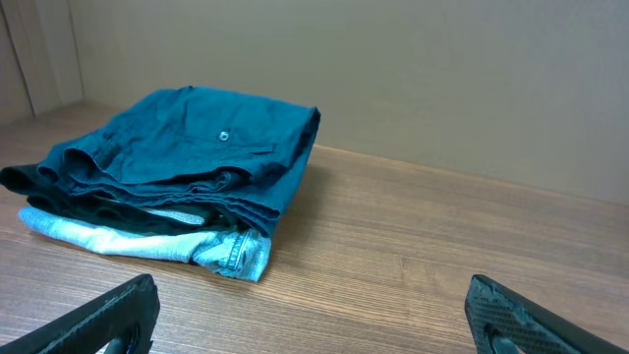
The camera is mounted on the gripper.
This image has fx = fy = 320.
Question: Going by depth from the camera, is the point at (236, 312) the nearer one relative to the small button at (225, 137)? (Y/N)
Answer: Y

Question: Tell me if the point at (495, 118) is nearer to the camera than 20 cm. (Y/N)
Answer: N

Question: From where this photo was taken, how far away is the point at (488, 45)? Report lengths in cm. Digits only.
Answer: 50.6

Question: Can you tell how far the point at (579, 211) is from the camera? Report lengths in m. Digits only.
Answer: 0.551

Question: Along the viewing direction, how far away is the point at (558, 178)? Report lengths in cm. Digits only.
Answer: 59.7

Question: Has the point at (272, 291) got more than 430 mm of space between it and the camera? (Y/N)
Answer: N

